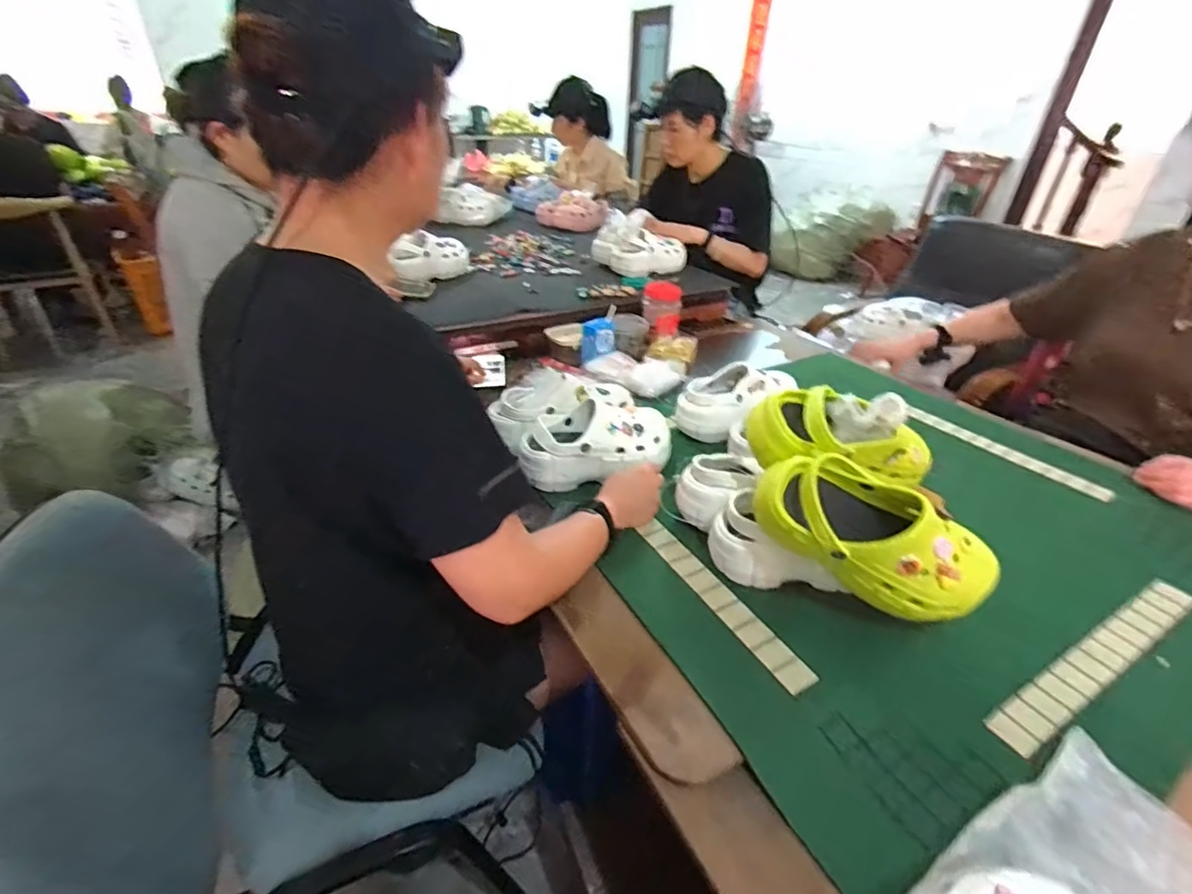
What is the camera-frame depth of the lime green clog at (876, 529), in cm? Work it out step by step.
Edges: (771, 466), (979, 606)
Physical span across the view: about 27.7 cm
Apparent span = sqrt((979 - 771)^2 + (606 - 466)^2) = 251 px
Focal length: about 550 px
Depth = focal length * physical span / apparent span = 550 * 27.7 / 251 = 60.7 cm
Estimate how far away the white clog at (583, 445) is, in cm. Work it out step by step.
Edges: (518, 460), (669, 421)
Physical span across the view: about 24.9 cm
Apparent span = sqrt((669 - 518)^2 + (460 - 421)^2) = 156 px
Depth = focal length * physical span / apparent span = 550 * 24.9 / 156 = 87.8 cm
